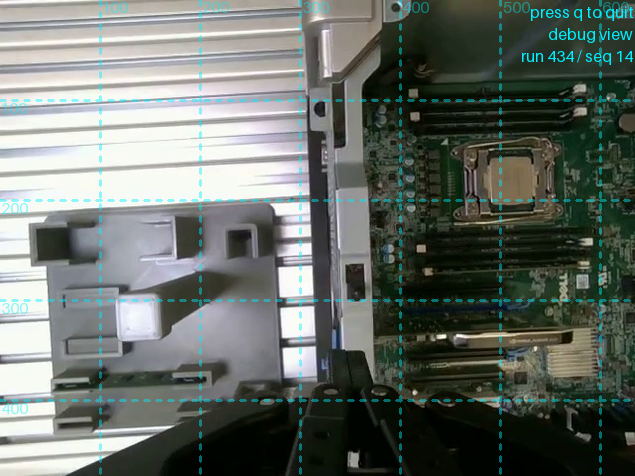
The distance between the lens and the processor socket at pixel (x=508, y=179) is 34.9 cm.
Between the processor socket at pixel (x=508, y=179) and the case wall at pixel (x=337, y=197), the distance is 21.9 cm.
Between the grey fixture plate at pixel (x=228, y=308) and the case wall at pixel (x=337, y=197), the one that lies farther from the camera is the grey fixture plate.
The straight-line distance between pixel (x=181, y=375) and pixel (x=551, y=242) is 35.6 cm.
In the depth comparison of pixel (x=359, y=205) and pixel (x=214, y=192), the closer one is pixel (x=359, y=205).
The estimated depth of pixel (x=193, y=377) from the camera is 35.0 cm.
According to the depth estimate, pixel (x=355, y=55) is 20.9 cm from the camera.
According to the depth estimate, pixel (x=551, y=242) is 35.3 cm from the camera.
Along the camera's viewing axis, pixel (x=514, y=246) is 35.4 cm out.
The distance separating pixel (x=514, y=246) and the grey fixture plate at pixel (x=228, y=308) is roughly 27.1 cm.
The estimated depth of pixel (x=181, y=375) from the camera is 34.8 cm.
